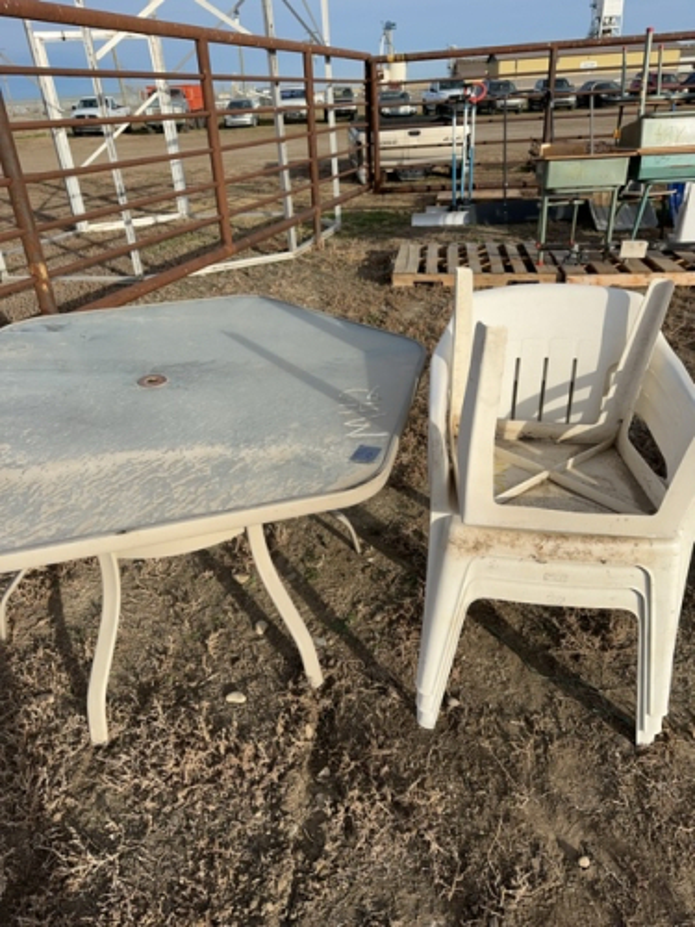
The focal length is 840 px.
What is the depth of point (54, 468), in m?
1.963
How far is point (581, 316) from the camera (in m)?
2.331
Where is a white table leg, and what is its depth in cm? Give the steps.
Pixel: (104, 649)
Opposite edges: (95, 742), (112, 555)
Span in pixels = sqrt((112 - 95)**2 + (742 - 555)**2) = 188 px
Real span ~ 48.1 cm
Distance = focal length * real span / span in pixels = 840 * 48.1 / 188 = 214.9 cm
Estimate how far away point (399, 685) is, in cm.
224.9
